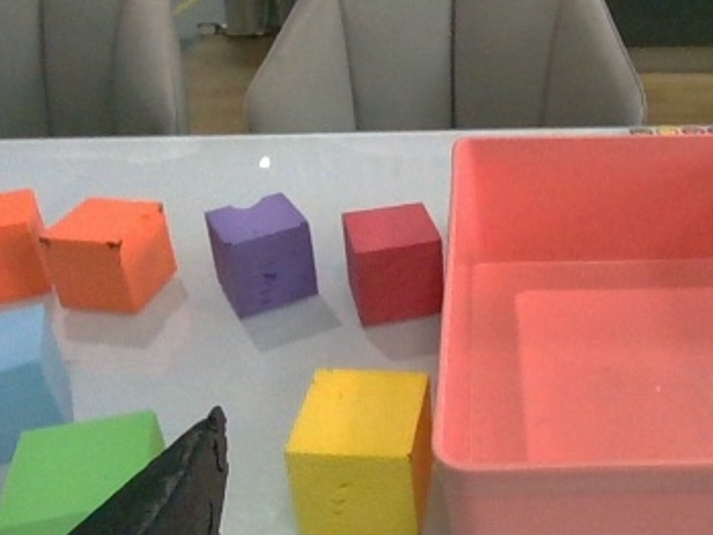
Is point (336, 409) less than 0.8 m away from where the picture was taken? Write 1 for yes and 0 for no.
1
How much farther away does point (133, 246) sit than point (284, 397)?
~0.081 m
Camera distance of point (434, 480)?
~0.429 m
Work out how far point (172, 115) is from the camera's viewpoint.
~1.035 m
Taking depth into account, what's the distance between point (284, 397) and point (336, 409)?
~0.123 m
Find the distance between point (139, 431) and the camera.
~0.405 m
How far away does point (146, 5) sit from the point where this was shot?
~1.069 m
